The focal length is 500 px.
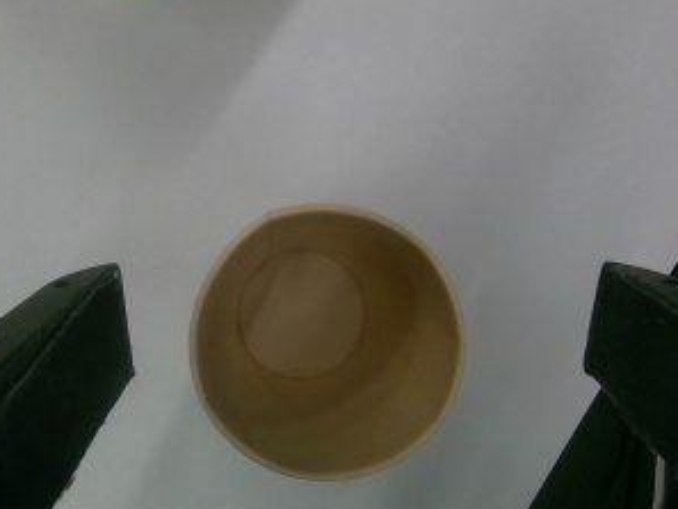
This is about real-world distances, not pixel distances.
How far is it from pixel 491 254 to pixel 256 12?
0.15 meters

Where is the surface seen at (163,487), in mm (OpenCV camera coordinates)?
(-73, 96, 200)

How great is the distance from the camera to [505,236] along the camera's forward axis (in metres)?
0.23

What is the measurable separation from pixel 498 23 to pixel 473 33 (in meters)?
0.01

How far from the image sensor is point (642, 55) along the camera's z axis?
24.2 centimetres

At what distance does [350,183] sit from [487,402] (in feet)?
0.38

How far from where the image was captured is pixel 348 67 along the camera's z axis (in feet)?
0.71

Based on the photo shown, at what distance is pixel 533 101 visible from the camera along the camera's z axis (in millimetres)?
232

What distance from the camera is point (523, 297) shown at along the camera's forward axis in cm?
23.0

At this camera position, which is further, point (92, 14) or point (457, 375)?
point (92, 14)

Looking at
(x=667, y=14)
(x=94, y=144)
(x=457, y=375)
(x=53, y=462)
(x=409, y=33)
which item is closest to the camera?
(x=53, y=462)

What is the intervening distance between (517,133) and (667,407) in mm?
183

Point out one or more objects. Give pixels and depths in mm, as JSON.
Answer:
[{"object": "paper cup", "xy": [327, 341], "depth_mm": 211}]

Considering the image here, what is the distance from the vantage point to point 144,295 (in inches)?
7.86

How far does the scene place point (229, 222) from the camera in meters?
0.21

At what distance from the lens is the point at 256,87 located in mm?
209

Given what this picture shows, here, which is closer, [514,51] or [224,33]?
[224,33]

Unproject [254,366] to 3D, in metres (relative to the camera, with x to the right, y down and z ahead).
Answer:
(-0.035, 0.046, 0.201)
